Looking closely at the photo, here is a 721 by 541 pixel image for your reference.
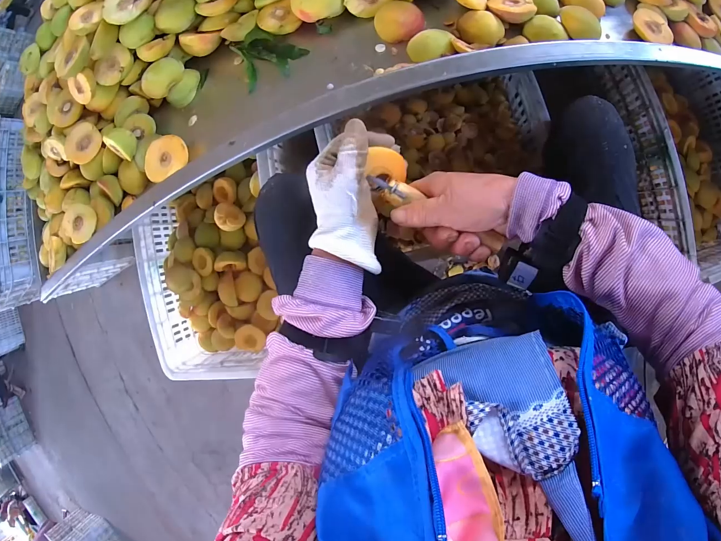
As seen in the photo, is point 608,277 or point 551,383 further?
point 608,277

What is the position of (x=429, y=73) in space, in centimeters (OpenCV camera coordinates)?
(6.3, -19.5, 28.8)

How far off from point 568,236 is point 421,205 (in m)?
0.123

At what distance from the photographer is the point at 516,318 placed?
299mm

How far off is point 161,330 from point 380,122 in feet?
2.016

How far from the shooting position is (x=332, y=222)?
11.43 inches

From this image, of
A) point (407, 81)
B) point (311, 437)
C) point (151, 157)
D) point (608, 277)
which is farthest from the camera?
point (151, 157)

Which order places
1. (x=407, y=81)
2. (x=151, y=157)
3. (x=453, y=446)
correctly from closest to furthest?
(x=453, y=446)
(x=407, y=81)
(x=151, y=157)

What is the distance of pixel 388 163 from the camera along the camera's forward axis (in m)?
0.301

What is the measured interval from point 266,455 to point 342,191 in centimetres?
22.6

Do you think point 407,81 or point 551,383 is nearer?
point 551,383

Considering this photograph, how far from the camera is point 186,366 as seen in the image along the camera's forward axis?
67.6cm

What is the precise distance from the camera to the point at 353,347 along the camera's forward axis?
305mm

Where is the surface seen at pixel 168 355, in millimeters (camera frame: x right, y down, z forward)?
(-431, 177, 653)

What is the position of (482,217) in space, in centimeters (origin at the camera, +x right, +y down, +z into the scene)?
(9.6, -4.4, 25.7)

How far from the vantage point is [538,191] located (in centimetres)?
23.1

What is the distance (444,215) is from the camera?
10.54 inches

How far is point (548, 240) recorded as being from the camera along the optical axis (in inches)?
9.31

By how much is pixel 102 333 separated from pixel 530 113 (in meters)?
1.556

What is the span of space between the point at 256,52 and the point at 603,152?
1.398 ft

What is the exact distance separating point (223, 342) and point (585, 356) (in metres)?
0.716

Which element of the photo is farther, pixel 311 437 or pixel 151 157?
pixel 151 157

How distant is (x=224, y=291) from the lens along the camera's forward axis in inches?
26.28
